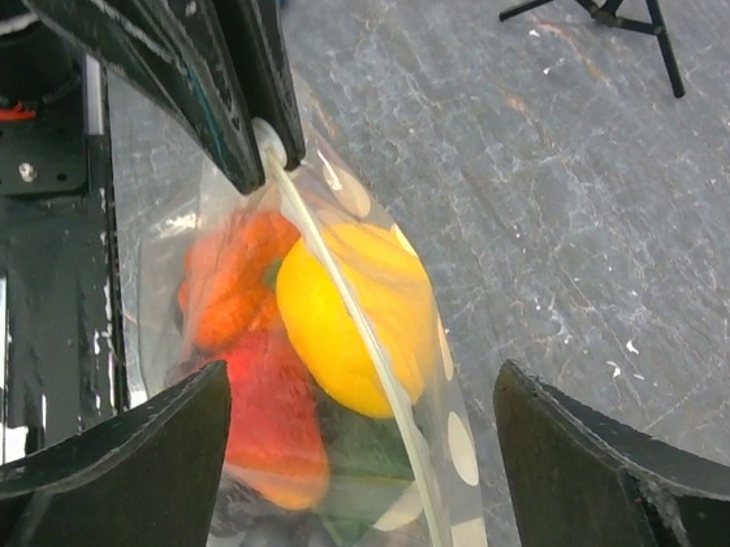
How far does the yellow fruit sit to either side of the jaws? Report lengths in centimeters.
=> 0.6 cm right, roughly.
Would the yellow fruit remain out ahead of the end effector after it moves 3.6 cm forward? True or false?
=> true
